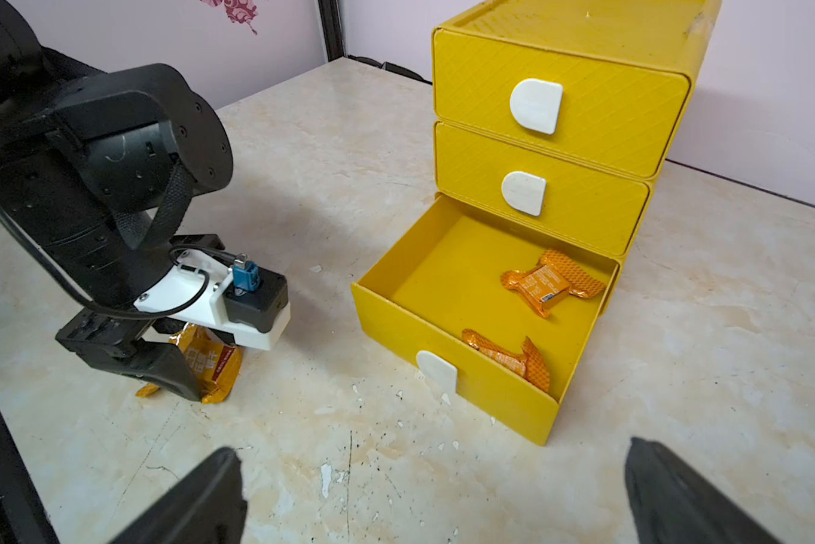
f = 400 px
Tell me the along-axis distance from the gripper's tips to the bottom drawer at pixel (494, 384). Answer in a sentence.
The forward offset of the bottom drawer at pixel (494, 384) from the gripper's fingertips along the gripper's pointing direction is 16.1 cm.
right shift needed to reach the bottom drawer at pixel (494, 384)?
yes
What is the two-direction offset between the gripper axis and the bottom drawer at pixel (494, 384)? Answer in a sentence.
The sideways and vertical offset from the gripper's axis to the bottom drawer at pixel (494, 384) is 4.0 cm to the right and 13.8 cm down.
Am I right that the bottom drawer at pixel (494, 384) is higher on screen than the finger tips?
Yes.
